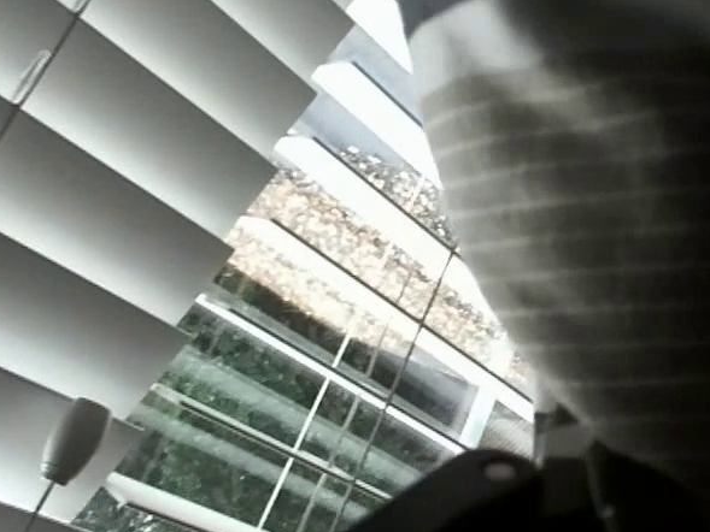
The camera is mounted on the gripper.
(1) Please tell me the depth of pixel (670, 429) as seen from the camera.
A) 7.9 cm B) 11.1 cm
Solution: B
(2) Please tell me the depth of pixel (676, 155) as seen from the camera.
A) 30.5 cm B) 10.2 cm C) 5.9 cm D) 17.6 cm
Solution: B
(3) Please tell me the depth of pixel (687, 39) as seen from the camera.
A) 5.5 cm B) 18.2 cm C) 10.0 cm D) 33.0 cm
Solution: C
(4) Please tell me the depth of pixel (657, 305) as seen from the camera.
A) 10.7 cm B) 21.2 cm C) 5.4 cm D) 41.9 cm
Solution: A
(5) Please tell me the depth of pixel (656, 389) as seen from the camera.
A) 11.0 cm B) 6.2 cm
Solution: A
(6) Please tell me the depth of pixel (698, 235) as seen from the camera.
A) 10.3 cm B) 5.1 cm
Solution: A
